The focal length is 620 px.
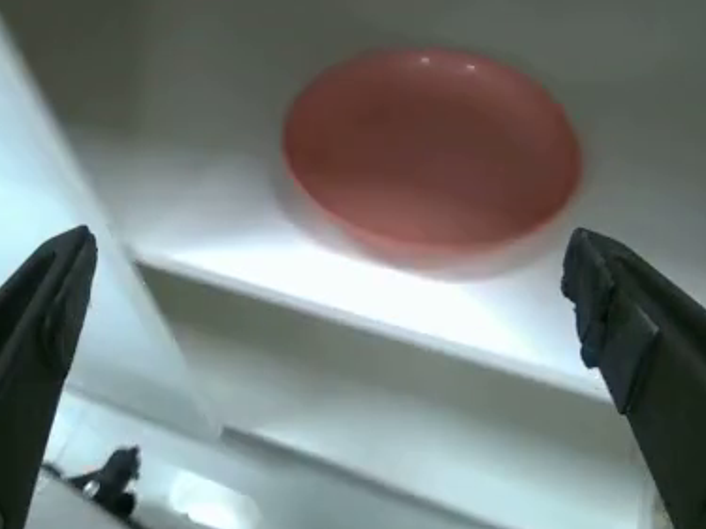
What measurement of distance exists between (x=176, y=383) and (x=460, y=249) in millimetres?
265

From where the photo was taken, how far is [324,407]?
1.852ft

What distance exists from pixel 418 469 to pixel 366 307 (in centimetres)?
27.8

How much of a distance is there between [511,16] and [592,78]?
7.4 centimetres

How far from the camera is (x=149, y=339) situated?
1.318 feet

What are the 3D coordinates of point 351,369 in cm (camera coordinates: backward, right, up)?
(-57.9, -0.3, -10.0)

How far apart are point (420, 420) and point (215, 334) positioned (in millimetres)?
217

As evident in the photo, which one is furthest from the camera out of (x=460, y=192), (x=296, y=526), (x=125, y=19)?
(x=296, y=526)

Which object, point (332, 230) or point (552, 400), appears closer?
point (332, 230)

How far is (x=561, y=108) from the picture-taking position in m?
0.334

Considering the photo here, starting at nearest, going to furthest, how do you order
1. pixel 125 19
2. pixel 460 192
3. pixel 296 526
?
pixel 460 192 → pixel 125 19 → pixel 296 526

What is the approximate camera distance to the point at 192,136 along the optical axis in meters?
0.374

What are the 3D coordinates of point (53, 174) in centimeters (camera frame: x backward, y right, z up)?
(-27.0, -13.9, 4.2)

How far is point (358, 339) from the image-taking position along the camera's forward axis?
59.2cm

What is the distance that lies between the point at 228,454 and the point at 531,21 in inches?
19.92

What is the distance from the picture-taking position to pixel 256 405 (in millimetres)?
571

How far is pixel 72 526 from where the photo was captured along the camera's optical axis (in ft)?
1.386

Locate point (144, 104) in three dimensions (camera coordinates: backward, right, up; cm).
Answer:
(-39.1, -13.8, 10.5)

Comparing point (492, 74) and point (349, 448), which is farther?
point (349, 448)

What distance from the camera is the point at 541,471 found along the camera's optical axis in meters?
0.521

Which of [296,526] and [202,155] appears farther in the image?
[296,526]

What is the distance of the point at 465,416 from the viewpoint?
54.9cm

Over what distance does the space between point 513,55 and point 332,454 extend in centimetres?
35.7
